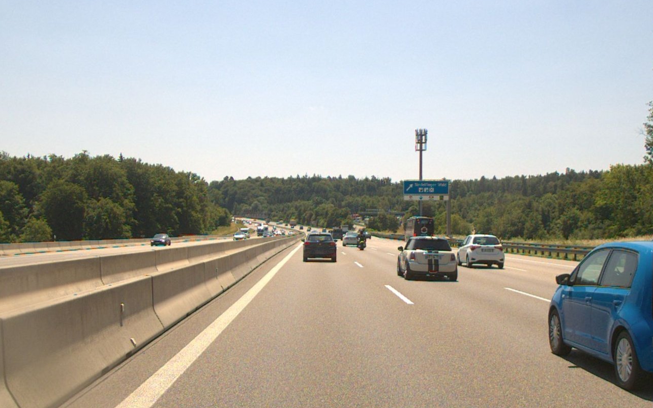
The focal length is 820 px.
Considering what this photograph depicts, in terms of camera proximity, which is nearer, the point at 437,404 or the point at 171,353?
the point at 437,404

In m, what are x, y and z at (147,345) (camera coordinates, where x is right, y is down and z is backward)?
(-2.37, 1.79, -10.83)

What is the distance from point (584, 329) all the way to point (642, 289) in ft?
5.27

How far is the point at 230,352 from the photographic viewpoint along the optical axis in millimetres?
10398

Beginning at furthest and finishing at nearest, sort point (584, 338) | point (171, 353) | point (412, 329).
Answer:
point (412, 329)
point (171, 353)
point (584, 338)

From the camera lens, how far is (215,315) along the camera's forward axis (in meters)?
15.1

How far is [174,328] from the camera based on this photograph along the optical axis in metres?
12.8

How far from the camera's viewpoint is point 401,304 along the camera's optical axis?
17446 millimetres

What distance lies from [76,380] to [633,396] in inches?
209

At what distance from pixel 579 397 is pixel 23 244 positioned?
217 ft

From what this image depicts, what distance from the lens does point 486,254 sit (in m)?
36.3

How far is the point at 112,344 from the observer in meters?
9.10

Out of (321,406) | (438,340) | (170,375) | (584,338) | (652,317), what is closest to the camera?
(321,406)

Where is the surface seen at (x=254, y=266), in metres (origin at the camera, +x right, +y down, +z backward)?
(-2.76, 2.28, -31.21)

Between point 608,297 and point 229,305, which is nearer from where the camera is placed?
point 608,297

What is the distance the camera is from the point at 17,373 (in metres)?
6.39

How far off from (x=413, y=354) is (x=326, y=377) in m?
2.08

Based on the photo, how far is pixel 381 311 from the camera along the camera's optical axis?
52.8 ft

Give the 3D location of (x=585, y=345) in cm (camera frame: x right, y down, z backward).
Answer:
(302, 158, -955)

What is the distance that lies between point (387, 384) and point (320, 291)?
13.1m

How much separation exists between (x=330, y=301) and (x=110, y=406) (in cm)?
1126

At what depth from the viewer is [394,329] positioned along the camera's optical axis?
518 inches

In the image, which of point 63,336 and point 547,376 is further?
point 547,376
